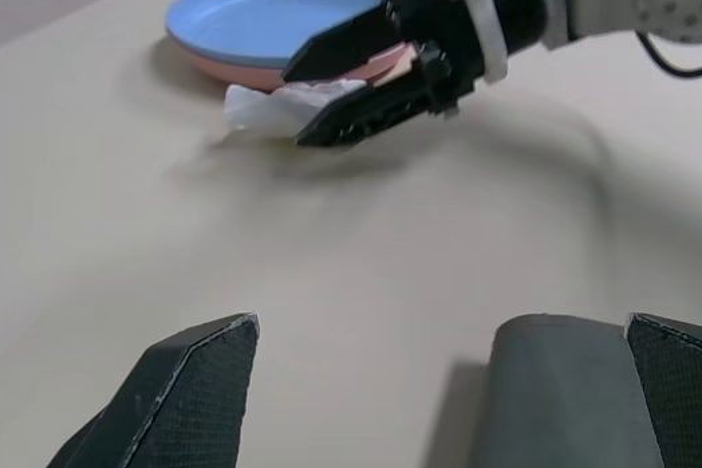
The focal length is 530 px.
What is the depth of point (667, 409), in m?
0.09
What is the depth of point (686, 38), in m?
0.27
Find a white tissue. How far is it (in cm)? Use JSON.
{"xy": [276, 115], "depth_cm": 32.0}
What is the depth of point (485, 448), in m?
0.16
